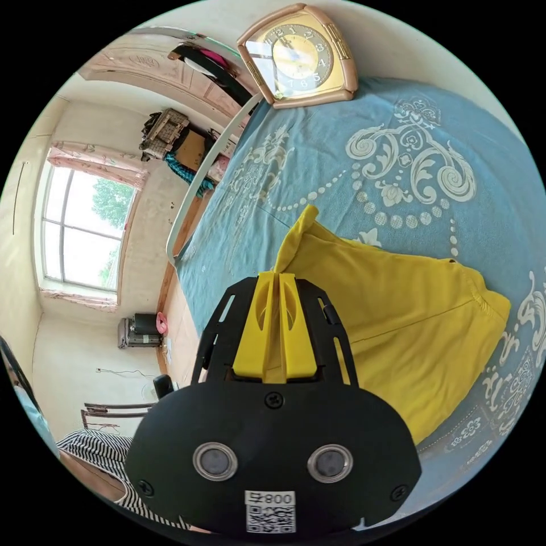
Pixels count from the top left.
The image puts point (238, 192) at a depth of 46cm.
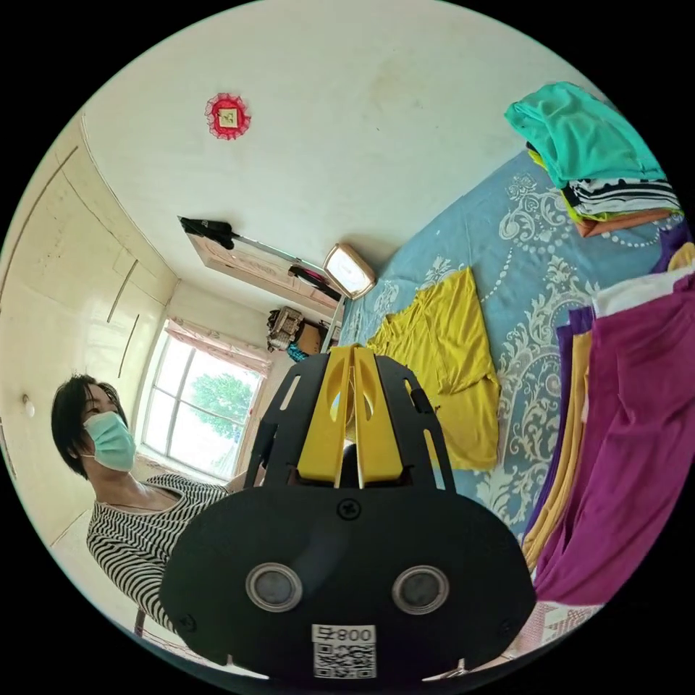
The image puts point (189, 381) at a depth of 305cm.
